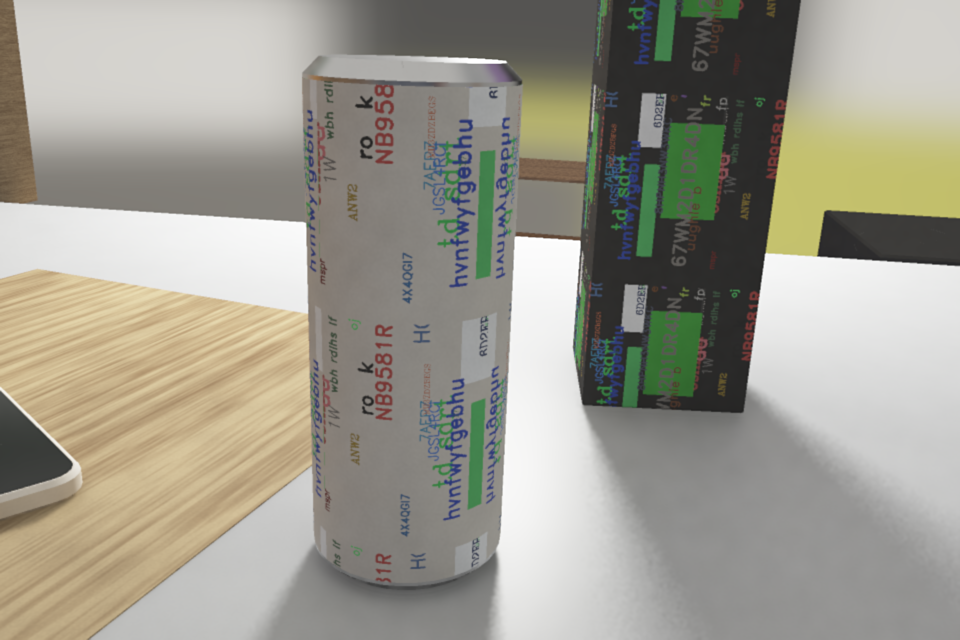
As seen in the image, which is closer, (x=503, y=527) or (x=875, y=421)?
(x=503, y=527)

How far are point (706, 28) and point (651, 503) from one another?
16.4 centimetres

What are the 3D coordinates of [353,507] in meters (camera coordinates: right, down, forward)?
(-0.032, 0.048, 0.222)

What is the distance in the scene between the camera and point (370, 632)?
21.4 centimetres

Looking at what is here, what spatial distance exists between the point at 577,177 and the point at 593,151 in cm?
158.8

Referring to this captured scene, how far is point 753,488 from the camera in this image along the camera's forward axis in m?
0.291

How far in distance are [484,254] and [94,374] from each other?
0.228 metres

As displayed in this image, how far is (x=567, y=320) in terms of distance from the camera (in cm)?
45.8

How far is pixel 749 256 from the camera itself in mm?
330

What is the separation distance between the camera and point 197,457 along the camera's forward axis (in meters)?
0.297

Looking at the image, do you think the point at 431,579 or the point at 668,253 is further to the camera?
the point at 668,253

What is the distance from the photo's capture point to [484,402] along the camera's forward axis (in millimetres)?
220

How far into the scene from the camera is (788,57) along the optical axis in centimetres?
30.7

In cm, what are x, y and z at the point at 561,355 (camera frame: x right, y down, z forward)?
(3.8, 1.7, 40.7)

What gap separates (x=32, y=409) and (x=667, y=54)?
10.53 inches

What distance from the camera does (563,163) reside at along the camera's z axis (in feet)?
6.963

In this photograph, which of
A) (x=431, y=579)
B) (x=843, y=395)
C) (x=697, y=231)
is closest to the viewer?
(x=431, y=579)
